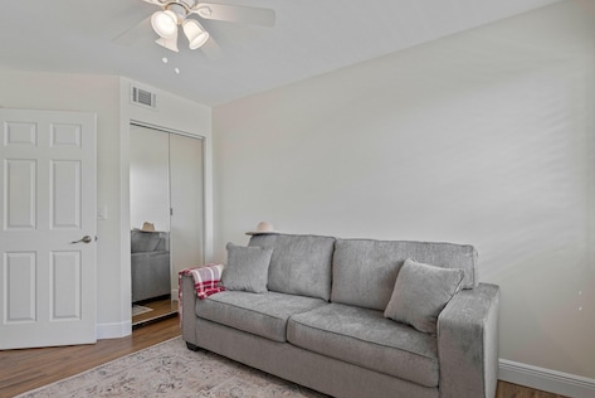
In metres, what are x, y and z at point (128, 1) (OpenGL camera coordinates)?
(-1.06, 1.23, -2.16)

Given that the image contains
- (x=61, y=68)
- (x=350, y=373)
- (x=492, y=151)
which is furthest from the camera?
(x=61, y=68)

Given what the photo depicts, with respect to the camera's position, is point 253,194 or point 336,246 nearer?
point 336,246

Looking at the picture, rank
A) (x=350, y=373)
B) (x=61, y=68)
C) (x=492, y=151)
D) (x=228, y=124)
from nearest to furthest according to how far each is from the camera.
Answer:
(x=350, y=373)
(x=492, y=151)
(x=61, y=68)
(x=228, y=124)

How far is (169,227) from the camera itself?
393 centimetres

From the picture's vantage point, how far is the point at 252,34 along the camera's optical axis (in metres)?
2.59

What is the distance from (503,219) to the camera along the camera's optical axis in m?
2.43

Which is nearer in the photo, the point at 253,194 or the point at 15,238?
the point at 15,238

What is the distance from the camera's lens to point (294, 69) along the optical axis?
327 centimetres

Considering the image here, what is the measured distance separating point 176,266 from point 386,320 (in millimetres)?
2752

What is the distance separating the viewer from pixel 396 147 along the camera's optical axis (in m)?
2.91

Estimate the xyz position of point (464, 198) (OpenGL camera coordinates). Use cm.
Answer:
(123, 0, -259)

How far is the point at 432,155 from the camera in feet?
9.01

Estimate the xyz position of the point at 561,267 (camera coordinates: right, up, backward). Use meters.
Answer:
(1.68, -0.44, -2.23)

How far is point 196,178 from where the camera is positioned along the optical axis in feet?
13.8

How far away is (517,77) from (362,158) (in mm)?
1213

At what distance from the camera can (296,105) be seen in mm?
3547

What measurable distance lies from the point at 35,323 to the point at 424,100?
3834 millimetres

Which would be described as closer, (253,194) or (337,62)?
(337,62)

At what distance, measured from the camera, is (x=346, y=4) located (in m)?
2.27

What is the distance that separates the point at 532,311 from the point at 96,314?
354cm

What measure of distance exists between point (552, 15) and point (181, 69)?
2850mm

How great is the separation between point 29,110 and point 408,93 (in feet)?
10.9
